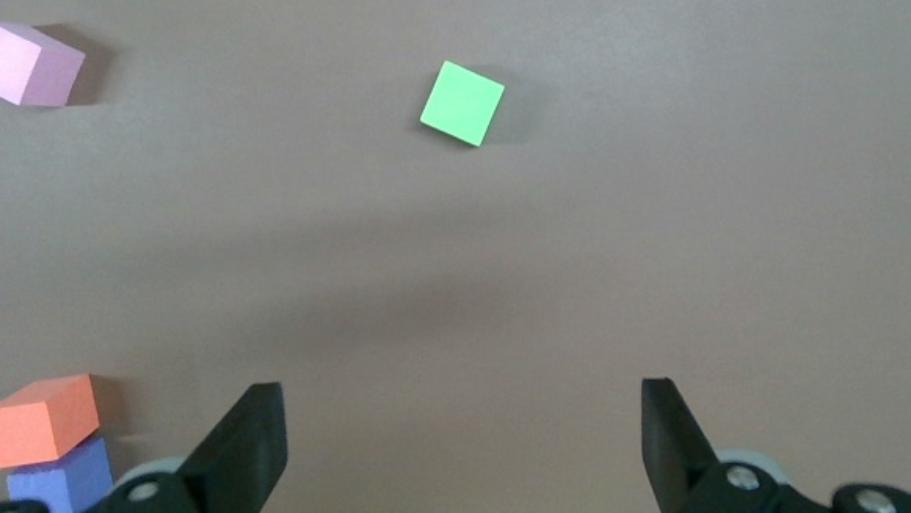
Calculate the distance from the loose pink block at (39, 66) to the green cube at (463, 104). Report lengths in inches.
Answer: 15.7 inches
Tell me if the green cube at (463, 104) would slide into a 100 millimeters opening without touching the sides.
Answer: yes
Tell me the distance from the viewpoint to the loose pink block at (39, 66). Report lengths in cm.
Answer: 56.3 centimeters
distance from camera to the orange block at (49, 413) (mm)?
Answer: 573 millimeters
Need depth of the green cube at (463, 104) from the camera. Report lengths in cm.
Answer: 56.0 centimeters
